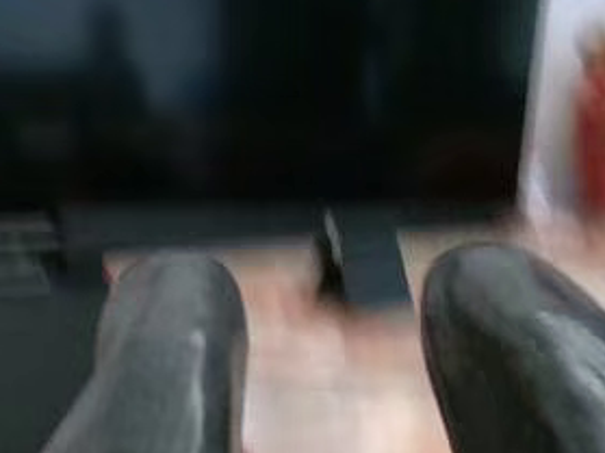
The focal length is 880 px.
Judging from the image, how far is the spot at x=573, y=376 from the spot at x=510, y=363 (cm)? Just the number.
0.7
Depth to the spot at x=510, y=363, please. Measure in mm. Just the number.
77
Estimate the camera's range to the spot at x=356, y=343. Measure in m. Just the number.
0.778
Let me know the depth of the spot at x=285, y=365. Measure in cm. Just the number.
71.2
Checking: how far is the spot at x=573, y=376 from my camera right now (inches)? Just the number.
2.8
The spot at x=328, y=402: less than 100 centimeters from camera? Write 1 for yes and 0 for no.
1
